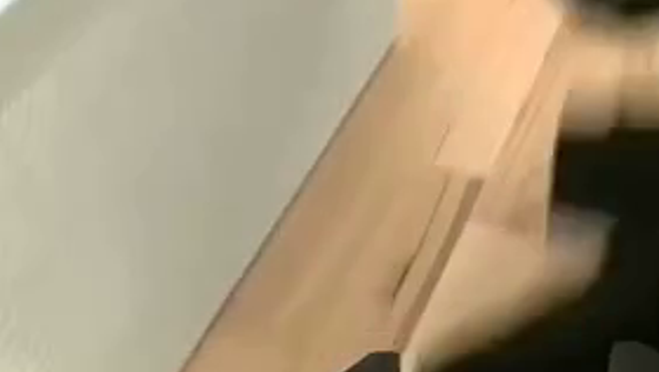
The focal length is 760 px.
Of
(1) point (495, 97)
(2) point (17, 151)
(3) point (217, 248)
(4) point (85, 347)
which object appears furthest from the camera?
(1) point (495, 97)

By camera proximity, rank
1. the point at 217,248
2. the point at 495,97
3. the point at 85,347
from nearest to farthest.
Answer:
the point at 85,347 < the point at 217,248 < the point at 495,97

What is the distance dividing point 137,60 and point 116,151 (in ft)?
0.102

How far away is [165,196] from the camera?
30.2 cm

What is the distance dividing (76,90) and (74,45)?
0.014 metres

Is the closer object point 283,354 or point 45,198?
point 45,198

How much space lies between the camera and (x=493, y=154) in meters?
0.443

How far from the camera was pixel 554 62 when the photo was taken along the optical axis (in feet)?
1.601

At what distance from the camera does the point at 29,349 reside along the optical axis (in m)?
0.263

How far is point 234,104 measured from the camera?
32.7 cm

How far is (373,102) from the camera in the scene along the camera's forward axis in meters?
0.480

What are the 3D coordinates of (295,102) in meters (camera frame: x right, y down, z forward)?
(-0.015, -0.041, 0.389)

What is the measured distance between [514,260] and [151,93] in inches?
8.32

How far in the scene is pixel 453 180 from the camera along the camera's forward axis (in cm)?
43.4

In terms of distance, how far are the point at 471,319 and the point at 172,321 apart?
143 millimetres

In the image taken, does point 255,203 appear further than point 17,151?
Yes

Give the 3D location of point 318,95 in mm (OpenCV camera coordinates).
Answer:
(-4, -47, 414)

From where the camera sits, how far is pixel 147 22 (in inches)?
10.02

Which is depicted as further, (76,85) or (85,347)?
(85,347)

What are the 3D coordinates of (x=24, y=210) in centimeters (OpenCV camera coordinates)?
(-8.8, 0.8, 23.8)

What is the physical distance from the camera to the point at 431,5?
0.535 meters

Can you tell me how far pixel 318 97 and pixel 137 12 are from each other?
17.3 centimetres

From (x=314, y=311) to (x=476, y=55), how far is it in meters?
0.212
